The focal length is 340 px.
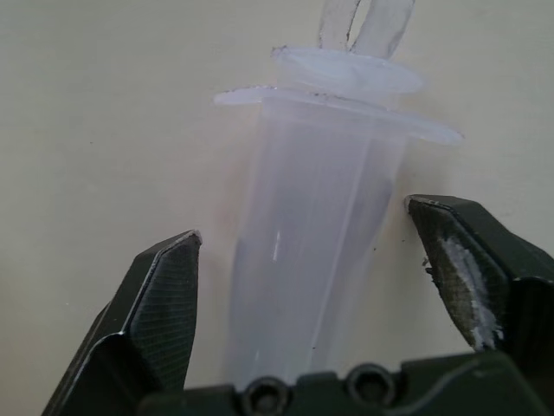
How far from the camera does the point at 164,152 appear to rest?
0.378 feet

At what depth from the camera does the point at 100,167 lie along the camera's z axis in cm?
12.1

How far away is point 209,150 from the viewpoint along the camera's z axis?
11.2 centimetres

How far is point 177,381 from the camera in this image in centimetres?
7.3

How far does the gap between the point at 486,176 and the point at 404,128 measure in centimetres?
3.4

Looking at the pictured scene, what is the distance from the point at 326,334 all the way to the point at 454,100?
0.074 meters

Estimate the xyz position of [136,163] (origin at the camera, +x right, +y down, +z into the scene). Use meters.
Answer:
(-0.047, -0.015, 0.118)

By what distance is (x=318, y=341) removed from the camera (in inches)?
3.58

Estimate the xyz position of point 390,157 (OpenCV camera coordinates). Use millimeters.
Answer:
(30, -13, 87)

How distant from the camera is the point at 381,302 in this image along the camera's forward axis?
9.1 cm

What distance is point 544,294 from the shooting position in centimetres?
5.8

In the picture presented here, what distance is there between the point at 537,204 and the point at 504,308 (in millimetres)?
56

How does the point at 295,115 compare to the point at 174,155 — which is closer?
the point at 295,115

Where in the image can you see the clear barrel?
(311,259)

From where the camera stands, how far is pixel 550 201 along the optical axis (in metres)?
0.100

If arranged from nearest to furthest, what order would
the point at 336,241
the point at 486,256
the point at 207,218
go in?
the point at 486,256 < the point at 336,241 < the point at 207,218

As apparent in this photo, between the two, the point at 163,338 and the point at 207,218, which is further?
the point at 207,218
